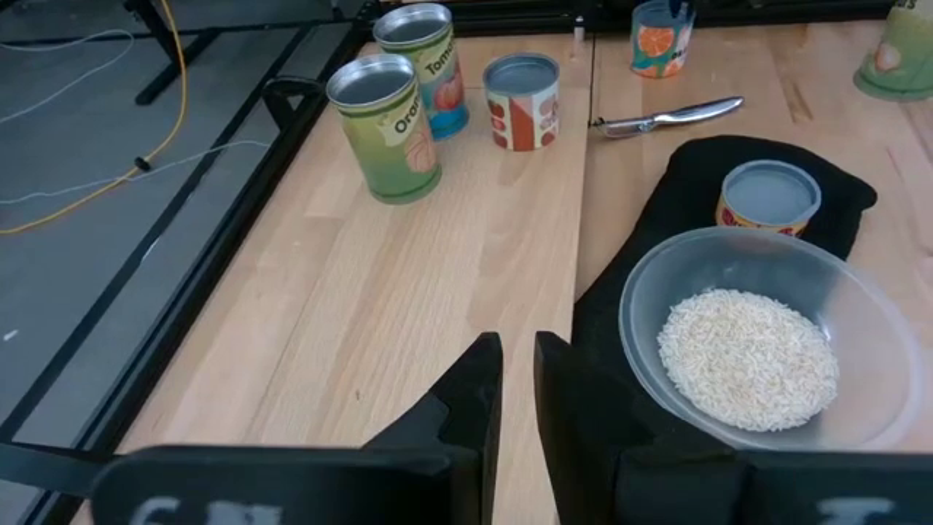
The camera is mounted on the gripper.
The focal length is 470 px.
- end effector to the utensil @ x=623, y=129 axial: 39.8 cm
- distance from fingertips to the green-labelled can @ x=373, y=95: 30.8 cm
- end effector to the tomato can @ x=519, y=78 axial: 33.0 cm
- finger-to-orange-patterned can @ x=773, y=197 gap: 32.8 cm
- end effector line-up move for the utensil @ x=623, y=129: right by 14.2 cm, up by 2.5 cm
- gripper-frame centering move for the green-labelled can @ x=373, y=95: left by 8.6 cm, up by 5.6 cm
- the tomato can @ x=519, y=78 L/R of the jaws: right
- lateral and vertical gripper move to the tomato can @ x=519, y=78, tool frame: right by 3.0 cm, up by 7.0 cm
